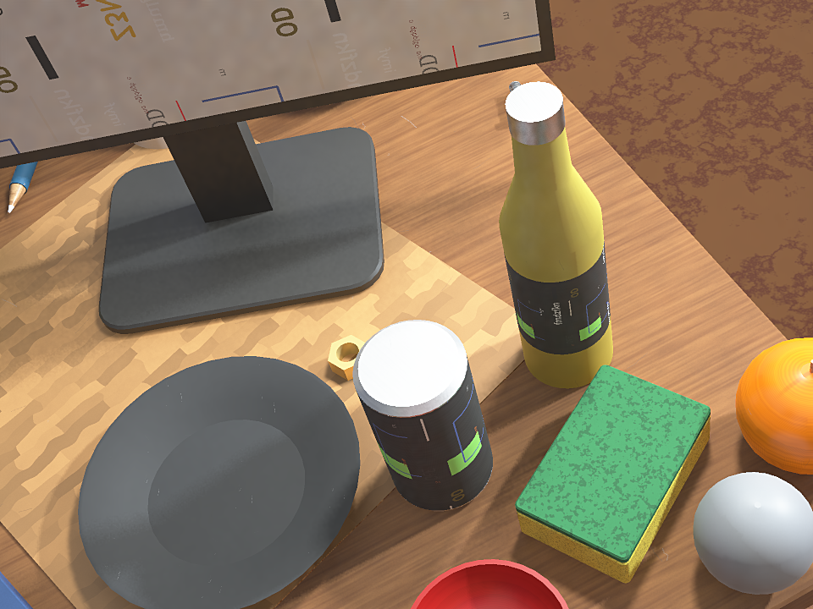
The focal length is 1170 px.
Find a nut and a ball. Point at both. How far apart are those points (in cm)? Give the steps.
Nut: pixel (341, 352), depth ≈ 81.7 cm
Ball: pixel (754, 533), depth ≈ 62.3 cm
Difference across the image ≈ 24.8 cm
Depth difference = 81.7 - 62.3 = 19.4 cm
Distance = √(difference across the image² + depth difference²) = √(24.8² + 19.4²) = 31.5 cm
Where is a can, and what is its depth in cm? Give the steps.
Pixel: (424, 414)
Edges: (373, 433), (477, 398)
Size in the image = √((477 - 373)² + (433 - 398)²) = 110 px
Actual size ≈ 6.3 cm
Depth = focal length × actual size / size in the image = 1170 × 6.3 / 110 = 67.0 cm
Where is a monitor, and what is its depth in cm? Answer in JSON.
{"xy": [201, 112], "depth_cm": 81.0}
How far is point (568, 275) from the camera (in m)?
0.678
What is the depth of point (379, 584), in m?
0.715
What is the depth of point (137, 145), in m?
0.998
